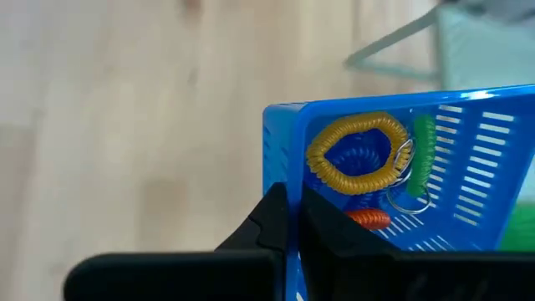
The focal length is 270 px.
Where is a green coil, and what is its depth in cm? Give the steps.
Position in the image: (424, 155)
Opposite edges: (418, 196), (426, 115)
Size in pixels = √((426 − 418)² + (196 − 115)²) = 81 px
Actual size ≈ 5.4 cm
Distance = focal length × actual size / size in pixels = 270 × 5.4 / 81 = 18.0 cm
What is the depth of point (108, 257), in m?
0.035
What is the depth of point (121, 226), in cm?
27.7
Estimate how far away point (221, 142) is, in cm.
32.9
